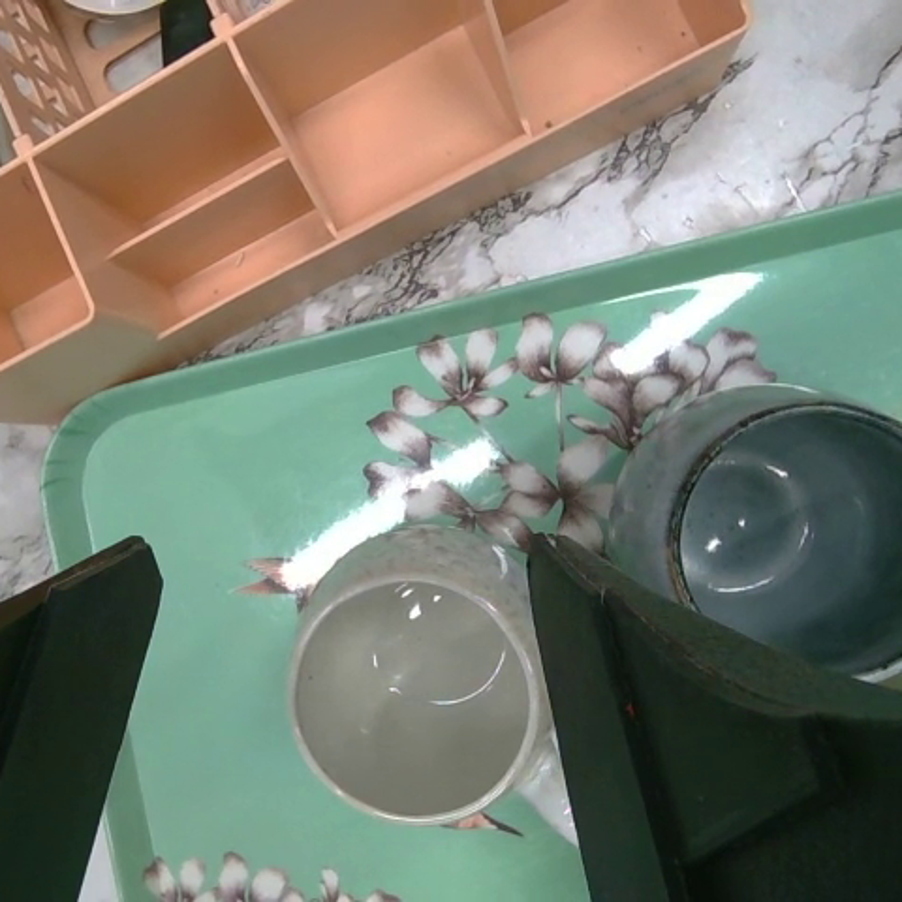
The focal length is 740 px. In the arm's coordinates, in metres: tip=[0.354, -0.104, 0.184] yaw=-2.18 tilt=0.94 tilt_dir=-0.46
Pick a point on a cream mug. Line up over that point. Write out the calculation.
Cream mug: pixel (418, 703)
Going straight down, the gripper lands at: (416, 527)
Gap right in the picture ≈ -0.005 m
Gap up in the picture ≈ -0.074 m
Picture right, in the arm's axes = (cos(yaw), sin(yaw)) = (cos(-2.18), sin(-2.18)) = (-0.572, -0.820)
Picture up, in the arm's axes = (-sin(yaw), cos(yaw)) = (0.820, -0.572)
Move = gap right × picture right + gap up × picture up = -0.005 × (-0.572, -0.820) + (-0.074) × (0.820, -0.572) = (-0.058, 0.046) m
New position = tip + move = (0.354, -0.104) + (-0.058, 0.046) = (0.296, -0.058) m
Distance to move = √((-0.058)² + 0.046²) = 0.074 m
Lined up already (within 0.02 m)? 0.074 ≥ 0.02, so no
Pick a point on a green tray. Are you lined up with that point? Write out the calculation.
Green tray: pixel (247, 461)
Going straight down, the gripper lands at: (416, 527)
Gap right in the picture ≈ -0.082 m
Gap up in the picture ≈ 0.026 m
Picture right, in the arm's axes = (cos(yaw), sin(yaw)) = (cos(-2.18), sin(-2.18)) = (-0.572, -0.820)
Picture up, in the arm's axes = (-sin(yaw), cos(yaw)) = (0.820, -0.572)
Move = gap right × picture right + gap up × picture up = -0.082 × (-0.572, -0.820) + 0.026 × (0.820, -0.572) = (0.068, 0.052) m
New position = tip + move = (0.354, -0.104) + (0.068, 0.052) = (0.422, -0.052) m
Distance to move = √(0.068² + 0.052²) = 0.086 m
Lined up (within 0.02 m)? 0.086 ≥ 0.02, so no
